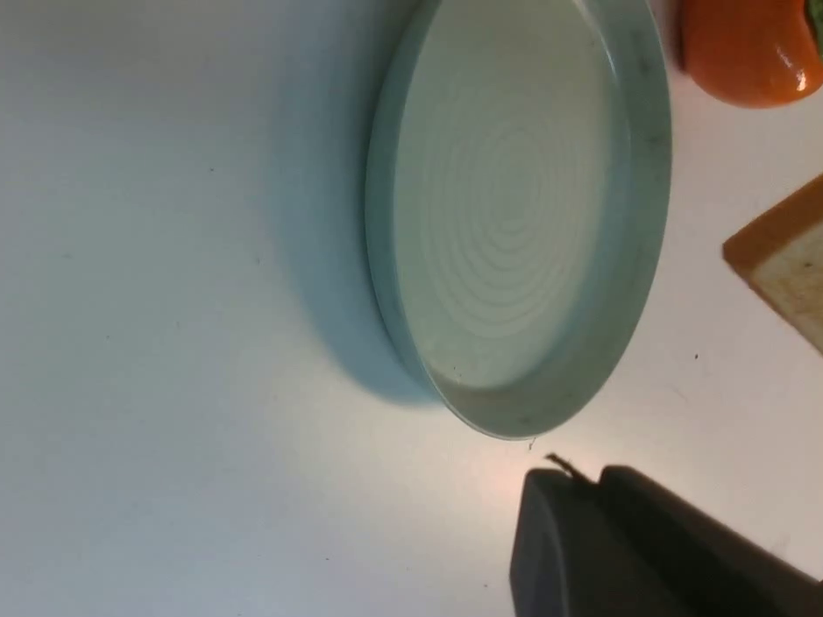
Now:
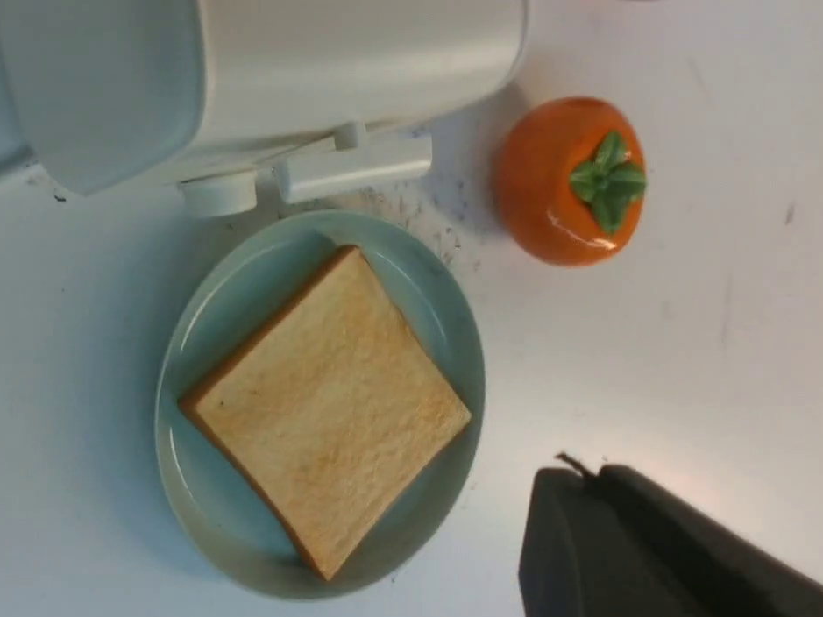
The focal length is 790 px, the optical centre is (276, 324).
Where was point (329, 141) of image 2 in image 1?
out of view
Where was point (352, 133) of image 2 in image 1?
out of view
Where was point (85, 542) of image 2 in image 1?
[269, 327]
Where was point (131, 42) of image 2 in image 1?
out of view
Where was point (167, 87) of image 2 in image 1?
out of view
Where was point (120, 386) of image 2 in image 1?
[342, 105]
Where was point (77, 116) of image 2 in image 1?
out of view
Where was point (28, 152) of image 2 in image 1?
out of view
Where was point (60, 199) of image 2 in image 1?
out of view
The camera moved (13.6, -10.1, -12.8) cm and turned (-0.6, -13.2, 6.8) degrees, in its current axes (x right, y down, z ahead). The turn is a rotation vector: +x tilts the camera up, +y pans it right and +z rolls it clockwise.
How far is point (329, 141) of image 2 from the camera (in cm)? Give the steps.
Same point in image 1: out of view, so can't triangulate
Estimated depth ~ 24.1 cm
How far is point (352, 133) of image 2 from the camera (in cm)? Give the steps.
Same point in image 1: out of view, so can't triangulate
Estimated depth ~ 23.4 cm
